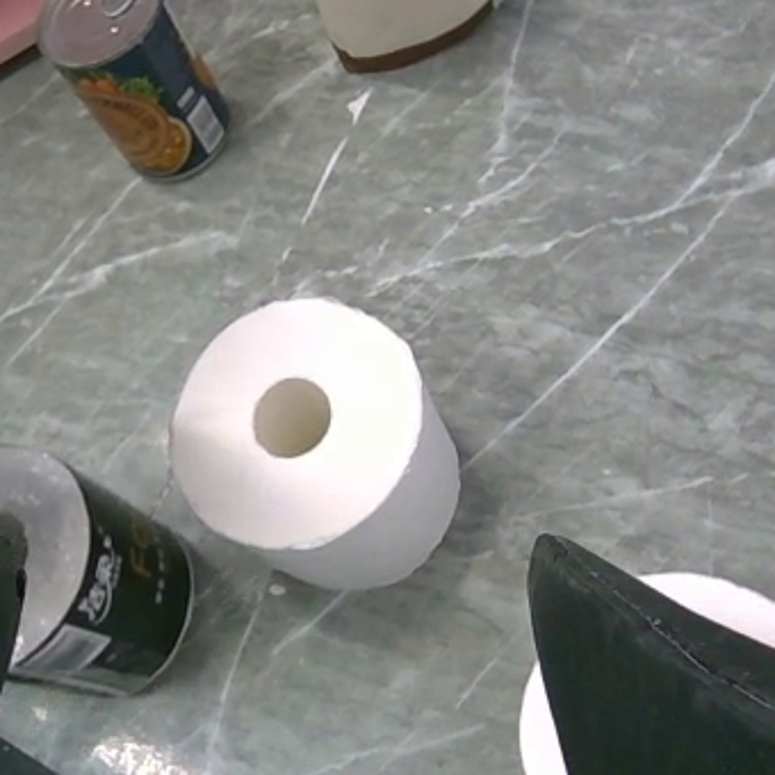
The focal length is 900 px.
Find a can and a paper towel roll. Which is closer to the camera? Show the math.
Can: pixel (110, 35), depth ≈ 47.0 cm
Paper towel roll: pixel (313, 452), depth ≈ 36.5 cm
Compare the depths: 36.5 < 47.0
Answer: paper towel roll
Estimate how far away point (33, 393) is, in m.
0.54
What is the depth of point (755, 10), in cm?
48.6
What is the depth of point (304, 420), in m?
0.38
